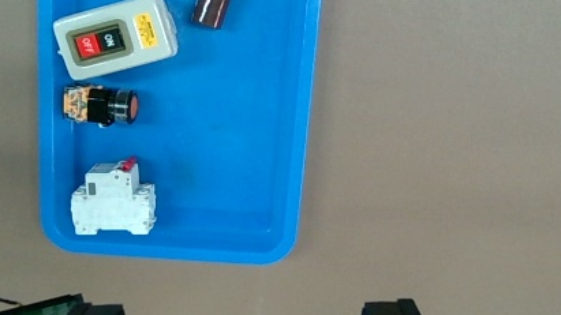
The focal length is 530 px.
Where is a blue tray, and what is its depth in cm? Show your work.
Pixel: (216, 138)
Opposite edges: (39, 81), (309, 101)
Size in the image = √((309 − 39)² + (101 − 81)²) = 271 px
True size ≈ 26.1 cm
Distance = focal length × true size ÷ size in the image = 530 × 26.1 ÷ 271 = 51.0 cm
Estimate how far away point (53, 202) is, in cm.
53.6
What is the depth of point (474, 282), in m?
0.614
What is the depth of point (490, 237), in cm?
60.1
